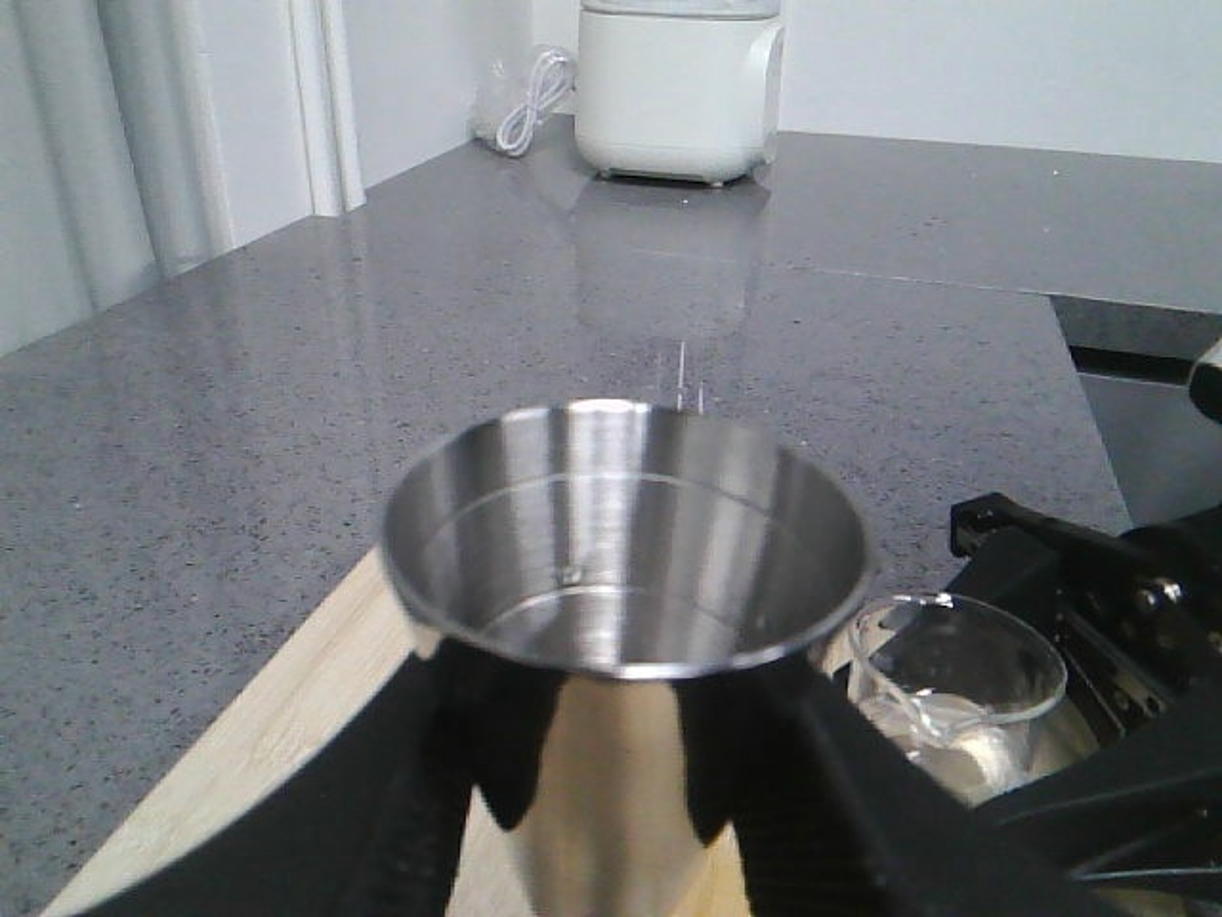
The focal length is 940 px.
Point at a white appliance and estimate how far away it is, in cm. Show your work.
Location: (680, 75)
Edge pixels: (577, 92), (778, 92)
Size in pixels = 778 - 577 = 201 px
Real size ~ 21.0 cm
Distance from the camera = focal length * real size / size in pixels = 940 * 21.0 / 201 = 98.2 cm
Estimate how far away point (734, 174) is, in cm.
99.6
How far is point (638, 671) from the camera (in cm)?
7.4
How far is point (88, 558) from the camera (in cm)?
38.9
